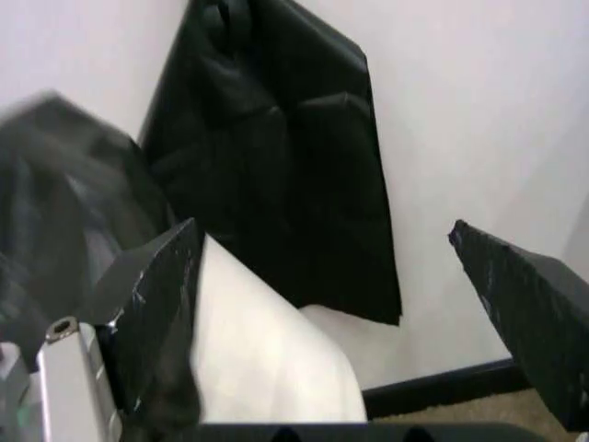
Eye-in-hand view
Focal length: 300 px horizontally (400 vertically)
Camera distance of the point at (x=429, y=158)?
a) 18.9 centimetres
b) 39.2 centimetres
b
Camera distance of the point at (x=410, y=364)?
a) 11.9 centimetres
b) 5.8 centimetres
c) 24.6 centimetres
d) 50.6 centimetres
d
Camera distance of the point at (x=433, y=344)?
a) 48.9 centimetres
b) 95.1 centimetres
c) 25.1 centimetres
a
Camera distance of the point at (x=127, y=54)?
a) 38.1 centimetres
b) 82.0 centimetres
a
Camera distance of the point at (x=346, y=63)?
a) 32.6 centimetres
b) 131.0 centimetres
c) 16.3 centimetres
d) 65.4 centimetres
a
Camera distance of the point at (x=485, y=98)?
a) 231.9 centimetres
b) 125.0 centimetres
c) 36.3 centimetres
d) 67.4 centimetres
c
